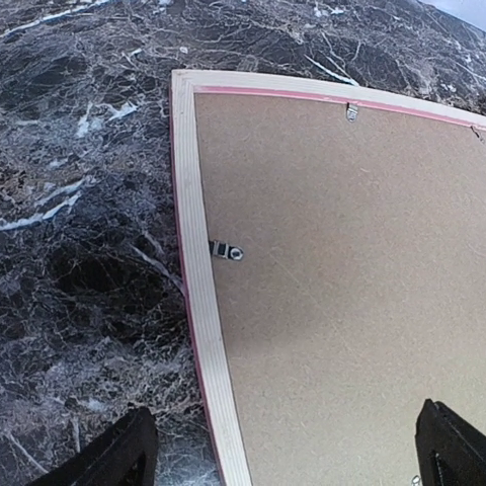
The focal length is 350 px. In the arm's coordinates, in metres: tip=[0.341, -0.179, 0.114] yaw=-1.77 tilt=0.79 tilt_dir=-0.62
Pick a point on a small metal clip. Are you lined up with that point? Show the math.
Small metal clip: at (220, 248)
Going straight down, the gripper lands at: (223, 391)
Error right in the picture ≈ -0.002 m
Error up in the picture ≈ 0.078 m
Picture right, in the arm's axes = (cos(yaw), sin(yaw)) = (cos(-1.77), sin(-1.77)) = (-0.198, -0.980)
Picture up, in the arm's axes = (-sin(yaw), cos(yaw)) = (0.980, -0.198)
Move = error right · picture right + error up · picture up = -0.002 · (-0.198, -0.980) + 0.078 · (0.980, -0.198) = (0.077, -0.013) m
Target = tip + move = (0.341, -0.179) + (0.077, -0.013) = (0.418, -0.192) m
Distance to move = √(0.077² + (-0.013)²) = 0.078 m
Lined up (within 0.02 m)? 0.078 ≥ 0.02, so no
